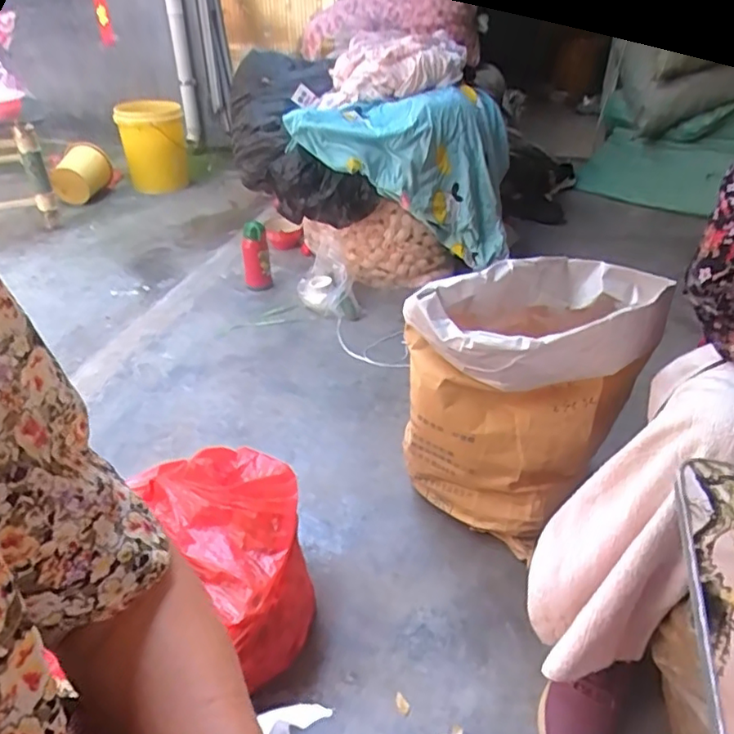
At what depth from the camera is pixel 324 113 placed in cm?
136.1

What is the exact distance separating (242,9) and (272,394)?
1.545 m

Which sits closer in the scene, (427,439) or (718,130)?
(427,439)

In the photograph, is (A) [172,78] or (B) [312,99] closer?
(B) [312,99]

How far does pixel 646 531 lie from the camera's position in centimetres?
61.6

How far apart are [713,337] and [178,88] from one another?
2.307 m

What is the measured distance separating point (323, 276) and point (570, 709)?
3.650 ft

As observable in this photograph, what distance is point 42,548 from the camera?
0.240 metres

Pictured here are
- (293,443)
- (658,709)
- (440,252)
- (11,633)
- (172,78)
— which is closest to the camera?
(11,633)

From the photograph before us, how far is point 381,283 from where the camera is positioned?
168.3cm

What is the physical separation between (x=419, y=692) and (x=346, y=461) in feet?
1.531

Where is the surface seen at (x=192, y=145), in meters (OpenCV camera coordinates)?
(-0.743, -0.942, 2.482)

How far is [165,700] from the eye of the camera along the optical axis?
0.268m

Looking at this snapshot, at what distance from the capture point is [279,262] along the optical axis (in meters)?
1.804

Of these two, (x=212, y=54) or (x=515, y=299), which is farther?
(x=212, y=54)

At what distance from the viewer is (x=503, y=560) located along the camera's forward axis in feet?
3.281

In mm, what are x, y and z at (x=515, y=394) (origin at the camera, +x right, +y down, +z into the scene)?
(225, 41, 883)

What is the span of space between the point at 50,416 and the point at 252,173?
150.3 cm

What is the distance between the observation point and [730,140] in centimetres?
205.6

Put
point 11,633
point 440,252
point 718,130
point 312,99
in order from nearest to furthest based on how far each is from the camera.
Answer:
point 11,633 → point 312,99 → point 440,252 → point 718,130

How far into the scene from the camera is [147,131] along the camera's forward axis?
6.933 feet

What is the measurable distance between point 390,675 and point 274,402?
652mm

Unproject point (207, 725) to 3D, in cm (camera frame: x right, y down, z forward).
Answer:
(-7.1, 16.0, 26.0)
